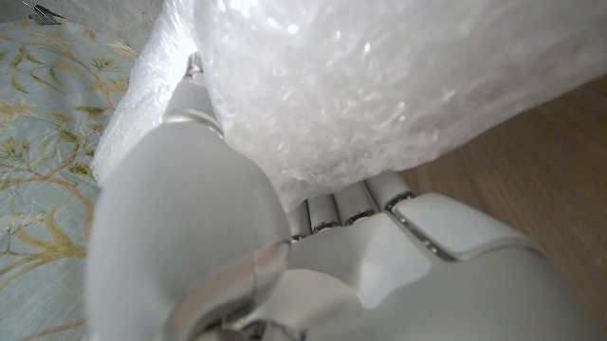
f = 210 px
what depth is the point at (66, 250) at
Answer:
31.6 cm
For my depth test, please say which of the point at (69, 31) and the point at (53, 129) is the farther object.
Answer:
the point at (69, 31)
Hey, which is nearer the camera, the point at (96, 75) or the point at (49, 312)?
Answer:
the point at (49, 312)
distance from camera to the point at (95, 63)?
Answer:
58.5 cm
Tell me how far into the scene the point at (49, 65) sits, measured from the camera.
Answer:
50.5 cm
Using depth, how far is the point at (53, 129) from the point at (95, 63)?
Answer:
27.4 cm
